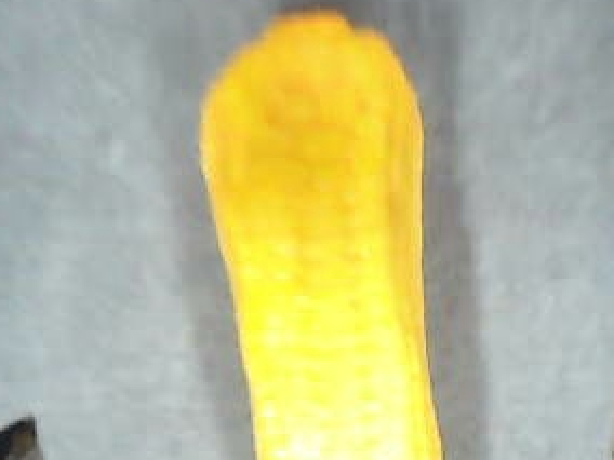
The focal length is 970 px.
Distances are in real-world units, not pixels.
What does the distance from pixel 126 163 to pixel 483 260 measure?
8.1 cm

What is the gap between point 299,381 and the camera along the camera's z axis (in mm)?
174

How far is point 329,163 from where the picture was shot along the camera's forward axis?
17.1 centimetres

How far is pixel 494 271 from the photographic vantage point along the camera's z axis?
20.8 centimetres

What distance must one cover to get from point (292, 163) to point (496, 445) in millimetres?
83

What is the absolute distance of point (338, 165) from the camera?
0.171 metres

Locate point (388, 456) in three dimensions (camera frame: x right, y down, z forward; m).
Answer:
(0.015, 0.041, 0.174)

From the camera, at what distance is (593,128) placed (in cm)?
20.3

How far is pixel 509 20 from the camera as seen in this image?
20.4 centimetres

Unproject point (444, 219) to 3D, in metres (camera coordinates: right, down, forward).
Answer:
(0.030, -0.002, 0.209)

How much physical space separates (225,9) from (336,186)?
0.199 feet

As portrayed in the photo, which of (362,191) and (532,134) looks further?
(532,134)

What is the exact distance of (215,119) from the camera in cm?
18.2

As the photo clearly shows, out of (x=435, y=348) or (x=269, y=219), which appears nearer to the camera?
(x=269, y=219)

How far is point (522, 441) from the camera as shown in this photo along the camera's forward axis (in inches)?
8.27

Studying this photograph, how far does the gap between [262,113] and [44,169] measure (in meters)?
0.067

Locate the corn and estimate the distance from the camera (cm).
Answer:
(325, 415), 17.3 cm
